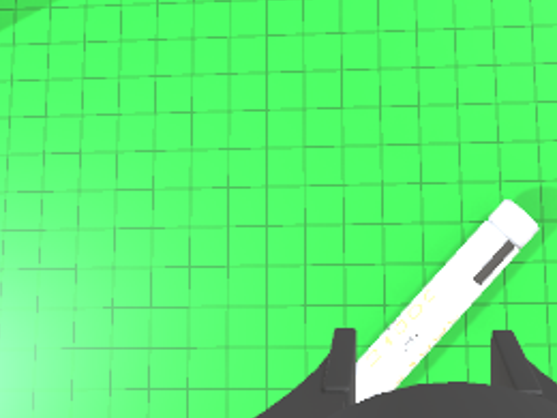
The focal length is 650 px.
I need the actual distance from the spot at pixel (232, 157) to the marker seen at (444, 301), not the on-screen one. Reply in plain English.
It comes to 9.1 cm.
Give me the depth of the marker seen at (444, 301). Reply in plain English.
Close to 21.5 cm.
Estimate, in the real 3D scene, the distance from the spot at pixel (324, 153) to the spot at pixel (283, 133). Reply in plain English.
I'd say 1.7 cm.
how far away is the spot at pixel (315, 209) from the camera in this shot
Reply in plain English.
Around 23.8 cm.
